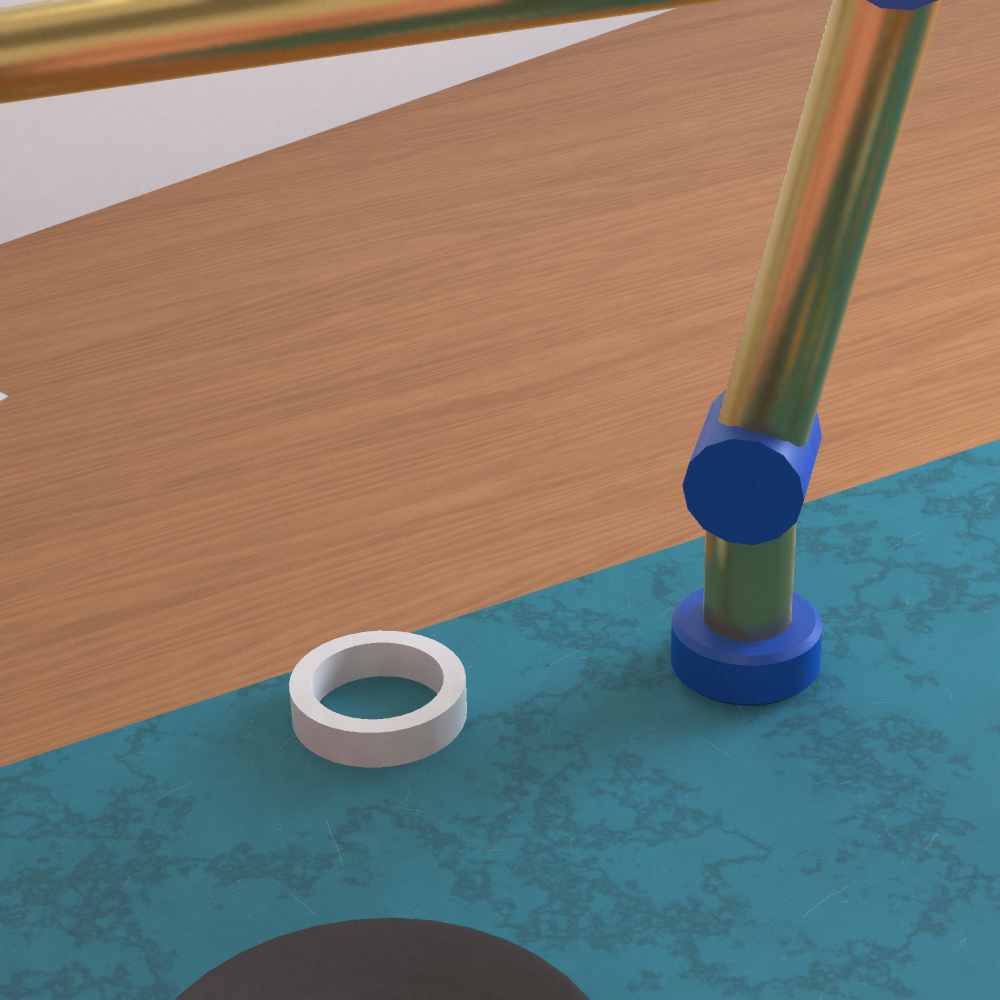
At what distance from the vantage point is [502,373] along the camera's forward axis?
2976 millimetres

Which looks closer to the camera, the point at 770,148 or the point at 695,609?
the point at 695,609

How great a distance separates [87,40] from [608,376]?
180.9 cm

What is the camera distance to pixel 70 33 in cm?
119.4

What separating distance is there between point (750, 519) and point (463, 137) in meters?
2.584

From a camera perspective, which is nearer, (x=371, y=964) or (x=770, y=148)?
(x=371, y=964)

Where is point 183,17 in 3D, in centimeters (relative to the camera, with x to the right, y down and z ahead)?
(-16.7, -25.5, 117.2)

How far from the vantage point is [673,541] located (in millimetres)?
2597

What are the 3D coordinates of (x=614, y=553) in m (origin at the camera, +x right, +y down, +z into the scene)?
(0.133, 0.062, 2.577)

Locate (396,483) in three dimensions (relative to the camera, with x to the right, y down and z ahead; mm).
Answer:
(-127, -20, 2728)

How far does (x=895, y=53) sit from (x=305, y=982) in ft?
1.755

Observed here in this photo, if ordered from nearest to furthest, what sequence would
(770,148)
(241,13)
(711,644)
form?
1. (241,13)
2. (711,644)
3. (770,148)

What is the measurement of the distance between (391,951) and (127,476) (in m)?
1.740

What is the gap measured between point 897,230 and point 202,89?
1.121 m

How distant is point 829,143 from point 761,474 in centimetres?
19.0

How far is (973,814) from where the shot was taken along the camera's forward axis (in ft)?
3.906

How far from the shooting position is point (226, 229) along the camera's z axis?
3.411 metres

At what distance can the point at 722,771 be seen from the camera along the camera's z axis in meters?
1.228

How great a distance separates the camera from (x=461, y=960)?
3.537 ft

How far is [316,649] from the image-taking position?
1.297 metres

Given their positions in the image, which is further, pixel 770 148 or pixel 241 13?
pixel 770 148

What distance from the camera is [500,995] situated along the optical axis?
41.78 inches

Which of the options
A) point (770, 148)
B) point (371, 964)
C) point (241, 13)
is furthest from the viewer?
point (770, 148)
